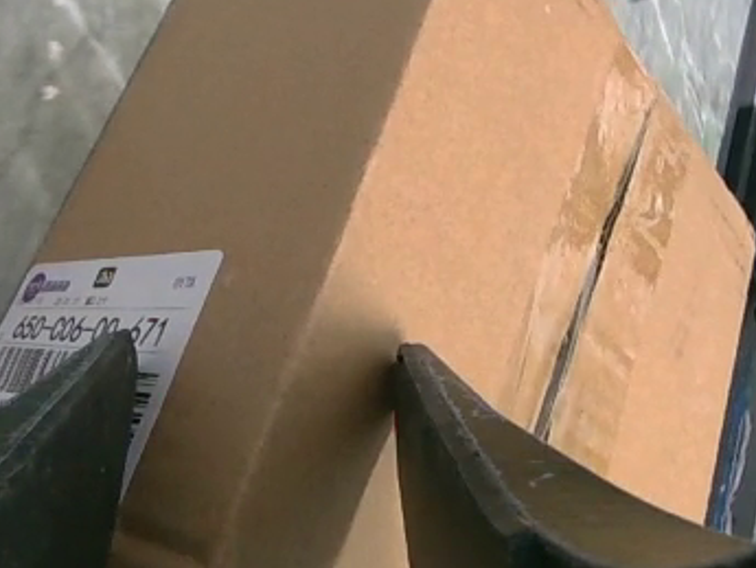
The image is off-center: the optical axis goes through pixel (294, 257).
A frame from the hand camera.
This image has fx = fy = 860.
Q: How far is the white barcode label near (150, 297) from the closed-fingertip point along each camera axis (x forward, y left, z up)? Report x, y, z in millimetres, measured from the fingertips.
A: [15, 22, 10]
